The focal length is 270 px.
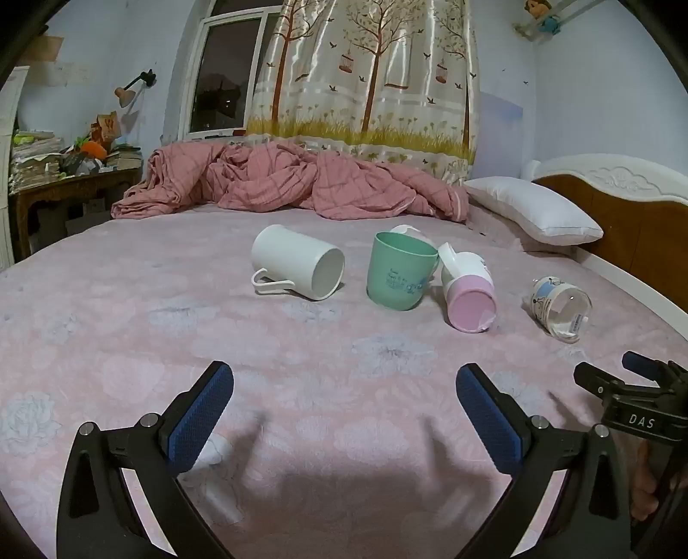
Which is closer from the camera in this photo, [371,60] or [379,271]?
[379,271]

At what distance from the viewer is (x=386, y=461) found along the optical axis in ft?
0.431

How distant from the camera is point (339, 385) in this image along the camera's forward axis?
19.7cm

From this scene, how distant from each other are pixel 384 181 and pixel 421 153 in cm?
33.4

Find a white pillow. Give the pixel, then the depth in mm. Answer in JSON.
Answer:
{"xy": [533, 211], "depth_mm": 703}

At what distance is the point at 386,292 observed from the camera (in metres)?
0.342

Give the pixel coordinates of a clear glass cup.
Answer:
(559, 308)

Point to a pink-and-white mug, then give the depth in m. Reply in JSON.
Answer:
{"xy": [469, 293], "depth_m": 0.279}

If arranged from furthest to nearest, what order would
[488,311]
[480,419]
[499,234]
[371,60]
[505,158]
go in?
[505,158] > [371,60] > [499,234] > [488,311] > [480,419]

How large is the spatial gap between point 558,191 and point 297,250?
4.521 feet

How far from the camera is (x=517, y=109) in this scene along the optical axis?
105.9 cm

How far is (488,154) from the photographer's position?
1.192m

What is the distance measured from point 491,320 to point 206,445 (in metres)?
0.312

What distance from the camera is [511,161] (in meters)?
1.199

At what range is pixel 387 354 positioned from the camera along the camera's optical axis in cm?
24.1

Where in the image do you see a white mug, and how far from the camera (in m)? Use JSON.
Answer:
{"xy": [297, 269], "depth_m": 0.318}

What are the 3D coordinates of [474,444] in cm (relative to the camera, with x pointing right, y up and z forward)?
(9.0, -10.7, 14.1)

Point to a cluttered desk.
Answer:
[65, 172]

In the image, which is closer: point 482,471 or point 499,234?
point 482,471

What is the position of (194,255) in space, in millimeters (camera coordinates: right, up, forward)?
(-280, 60, 440)

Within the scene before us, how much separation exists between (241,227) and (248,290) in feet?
1.302

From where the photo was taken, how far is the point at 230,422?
0.144 m

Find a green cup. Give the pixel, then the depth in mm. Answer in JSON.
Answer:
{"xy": [400, 271], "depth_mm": 323}
